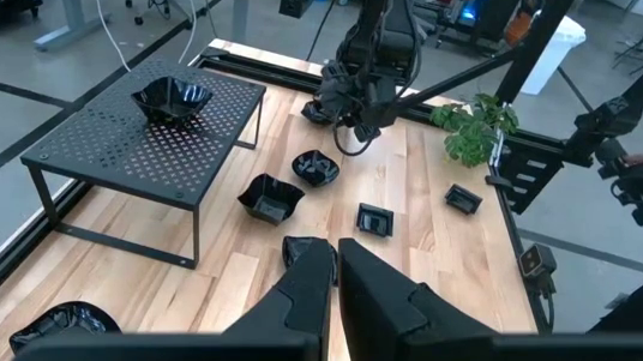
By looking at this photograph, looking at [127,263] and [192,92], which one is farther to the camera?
[192,92]

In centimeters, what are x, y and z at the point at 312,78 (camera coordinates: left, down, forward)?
(2.5, -26.2, 101.0)

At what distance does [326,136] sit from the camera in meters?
0.848

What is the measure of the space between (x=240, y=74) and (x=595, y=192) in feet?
8.556

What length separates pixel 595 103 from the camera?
3439 millimetres

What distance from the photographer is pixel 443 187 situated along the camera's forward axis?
2.622 ft

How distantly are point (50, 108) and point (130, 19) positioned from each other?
1.263 meters

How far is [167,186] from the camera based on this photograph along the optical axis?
44.4 cm

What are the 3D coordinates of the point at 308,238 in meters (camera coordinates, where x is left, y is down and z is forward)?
(0.020, 0.088, 0.590)

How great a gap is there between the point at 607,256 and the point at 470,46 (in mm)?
2419

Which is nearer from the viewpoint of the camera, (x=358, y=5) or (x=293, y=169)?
(x=293, y=169)

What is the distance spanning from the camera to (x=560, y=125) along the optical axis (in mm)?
3123

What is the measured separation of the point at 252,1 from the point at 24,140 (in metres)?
2.571

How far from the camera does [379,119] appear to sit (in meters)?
0.722

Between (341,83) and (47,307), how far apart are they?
59.5 cm

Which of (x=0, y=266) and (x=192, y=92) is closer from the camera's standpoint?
(x=0, y=266)

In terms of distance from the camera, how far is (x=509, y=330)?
0.570 meters

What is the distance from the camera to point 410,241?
26.19 inches

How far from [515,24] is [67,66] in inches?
151.21

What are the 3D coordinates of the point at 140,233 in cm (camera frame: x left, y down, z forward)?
(26.3, 7.7, 54.8)

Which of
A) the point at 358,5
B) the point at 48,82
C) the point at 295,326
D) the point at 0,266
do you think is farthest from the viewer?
the point at 358,5

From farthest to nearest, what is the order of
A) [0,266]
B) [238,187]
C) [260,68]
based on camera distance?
[260,68]
[238,187]
[0,266]

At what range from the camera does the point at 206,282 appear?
51.4 centimetres
